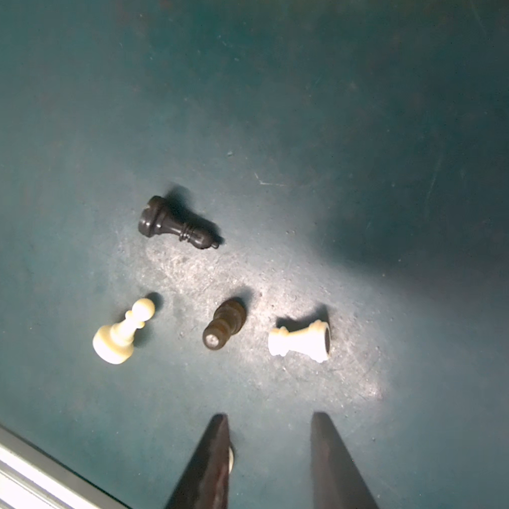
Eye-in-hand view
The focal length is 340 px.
If the photo were rotated 180 degrees, which side would the white pawn end up on, right or left?
Options: right | left
-> right
Going by the picture, should the white pawn be shifted right or left to make it more off-centre?
Options: right | left
-> left
